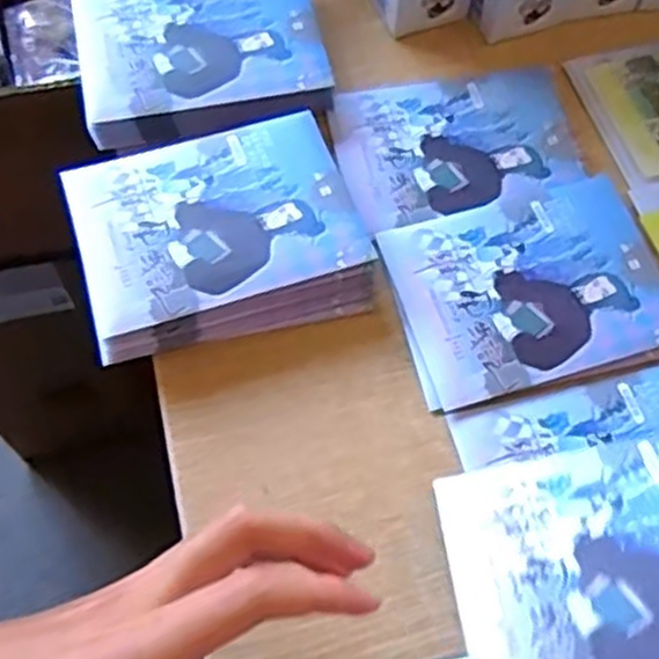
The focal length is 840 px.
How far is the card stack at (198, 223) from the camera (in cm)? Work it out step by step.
Endpoints: (81, 271), (355, 208)
True size ~ 15.5 cm
Size in pixels = sqrt((355 - 81)**2 + (271 - 208)**2) = 281 px
Distance from the camera = focal length * true size / size in pixels = 840 * 15.5 / 281 = 46.3 cm
